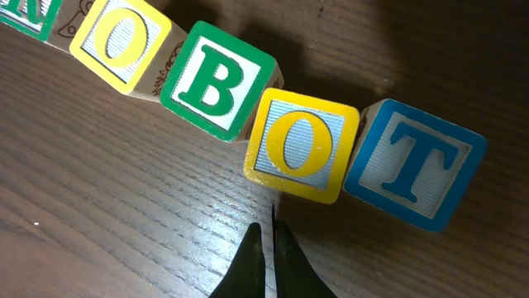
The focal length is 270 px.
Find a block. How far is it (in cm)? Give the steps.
Position in the image: (417, 154)
Edges: (389, 212), (430, 115)
Size in pixels = √((430 − 389)² + (212 − 115)²) = 105 px
Real size ≈ 2.9 cm
Depth = focal length × real size / size in pixels = 270 × 2.9 / 105 = 7.5 cm
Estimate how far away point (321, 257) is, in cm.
11.0
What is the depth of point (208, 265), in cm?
11.9
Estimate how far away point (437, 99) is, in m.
0.10
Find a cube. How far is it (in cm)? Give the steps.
Position in the image: (223, 73)
Edges: (199, 128), (244, 42)
Size in pixels = √((244 − 199)² + (128 − 42)²) = 97 px
Real size ≈ 3.0 cm
Depth = focal length × real size / size in pixels = 270 × 3.0 / 97 = 8.4 cm
